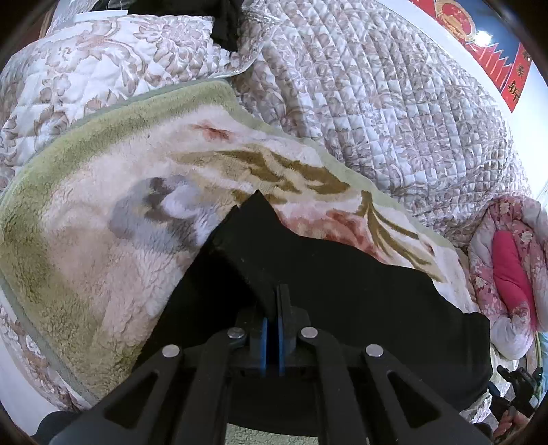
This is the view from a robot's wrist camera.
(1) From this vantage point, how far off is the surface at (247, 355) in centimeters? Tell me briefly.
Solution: Maybe 7 cm.
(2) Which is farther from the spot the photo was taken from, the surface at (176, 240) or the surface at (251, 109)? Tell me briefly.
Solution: The surface at (251, 109), it's more distant.
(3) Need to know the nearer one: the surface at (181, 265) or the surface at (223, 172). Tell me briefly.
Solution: The surface at (181, 265), it seems.
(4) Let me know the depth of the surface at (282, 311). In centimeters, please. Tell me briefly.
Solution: Roughly 9 cm.
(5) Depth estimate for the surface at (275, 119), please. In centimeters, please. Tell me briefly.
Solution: Depth: 41 cm.
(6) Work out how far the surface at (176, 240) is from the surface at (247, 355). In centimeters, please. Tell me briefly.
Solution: My estimate is 10 cm.
